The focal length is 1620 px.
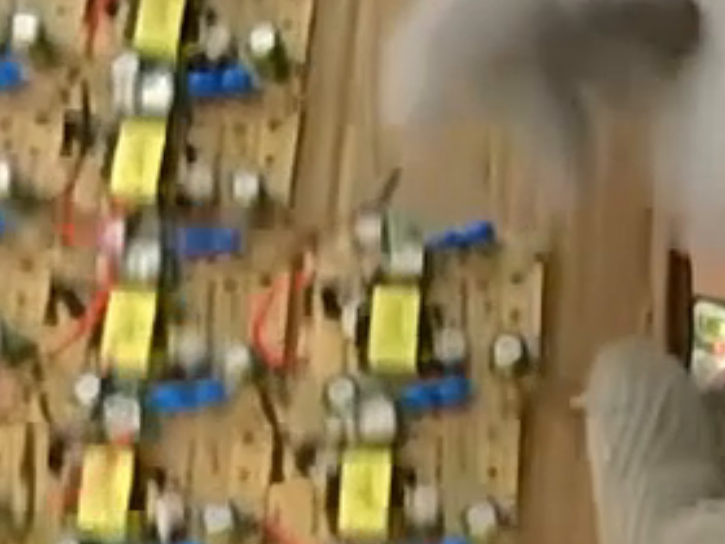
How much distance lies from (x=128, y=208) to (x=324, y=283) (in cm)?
4.4

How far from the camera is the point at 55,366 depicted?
0.360 m

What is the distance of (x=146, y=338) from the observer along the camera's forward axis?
346 millimetres

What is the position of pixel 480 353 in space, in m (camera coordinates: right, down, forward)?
(0.025, 0.018, 0.347)

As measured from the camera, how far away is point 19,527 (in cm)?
34.7

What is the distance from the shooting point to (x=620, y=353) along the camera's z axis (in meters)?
0.311

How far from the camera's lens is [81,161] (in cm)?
36.8

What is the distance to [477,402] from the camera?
0.345 metres

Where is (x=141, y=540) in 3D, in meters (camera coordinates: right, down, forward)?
(-0.045, 0.055, 0.339)

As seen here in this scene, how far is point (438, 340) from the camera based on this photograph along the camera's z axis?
13.72 inches

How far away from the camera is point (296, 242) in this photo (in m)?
0.365

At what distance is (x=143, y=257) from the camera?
0.351 meters

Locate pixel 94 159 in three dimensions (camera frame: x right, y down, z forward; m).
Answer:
(-0.057, -0.024, 0.366)
